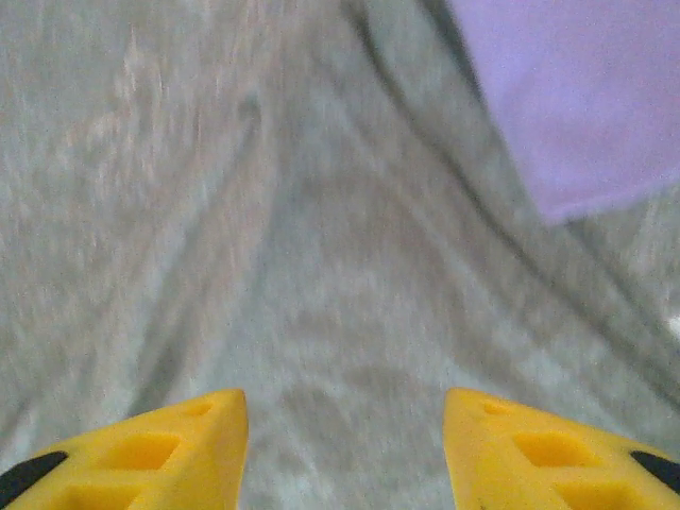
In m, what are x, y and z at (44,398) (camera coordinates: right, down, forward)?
(-0.201, 0.099, 0.275)

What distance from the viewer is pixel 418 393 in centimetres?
19.6

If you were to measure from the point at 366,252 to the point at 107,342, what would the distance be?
0.559ft

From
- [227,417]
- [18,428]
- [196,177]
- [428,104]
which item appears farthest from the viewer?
[18,428]

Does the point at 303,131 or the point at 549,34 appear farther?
the point at 303,131

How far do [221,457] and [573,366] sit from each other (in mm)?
153

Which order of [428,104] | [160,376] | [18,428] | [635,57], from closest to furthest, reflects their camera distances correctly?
1. [635,57]
2. [428,104]
3. [160,376]
4. [18,428]

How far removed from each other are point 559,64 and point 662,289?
97 millimetres

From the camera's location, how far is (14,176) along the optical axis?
0.767ft

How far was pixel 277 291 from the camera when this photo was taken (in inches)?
8.00

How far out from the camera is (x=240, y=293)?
209 millimetres

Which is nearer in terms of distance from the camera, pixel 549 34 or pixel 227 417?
pixel 227 417

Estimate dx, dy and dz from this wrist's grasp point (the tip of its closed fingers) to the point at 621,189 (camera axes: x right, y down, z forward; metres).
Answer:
(0.080, -0.053, 0.027)

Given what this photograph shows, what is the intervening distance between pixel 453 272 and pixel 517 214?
0.035 meters

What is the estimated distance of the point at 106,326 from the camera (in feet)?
0.794

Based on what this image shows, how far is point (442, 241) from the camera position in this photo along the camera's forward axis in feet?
0.574

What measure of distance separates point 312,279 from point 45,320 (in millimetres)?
184

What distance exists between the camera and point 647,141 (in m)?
0.116

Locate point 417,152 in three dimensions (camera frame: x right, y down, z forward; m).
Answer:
(0.030, -0.040, 0.169)

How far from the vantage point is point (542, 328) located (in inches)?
6.78

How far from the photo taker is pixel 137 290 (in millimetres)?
227

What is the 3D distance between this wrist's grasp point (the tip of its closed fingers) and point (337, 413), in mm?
127

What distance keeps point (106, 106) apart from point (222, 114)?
0.216 ft

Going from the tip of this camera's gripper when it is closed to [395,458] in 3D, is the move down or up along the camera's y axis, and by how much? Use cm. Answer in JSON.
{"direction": "down", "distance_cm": 6.9}

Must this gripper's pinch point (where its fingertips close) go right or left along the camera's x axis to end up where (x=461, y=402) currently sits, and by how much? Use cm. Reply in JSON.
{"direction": "right", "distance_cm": 2.3}

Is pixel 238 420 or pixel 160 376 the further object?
pixel 160 376

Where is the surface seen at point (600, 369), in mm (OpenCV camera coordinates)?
(106, 48, 170)
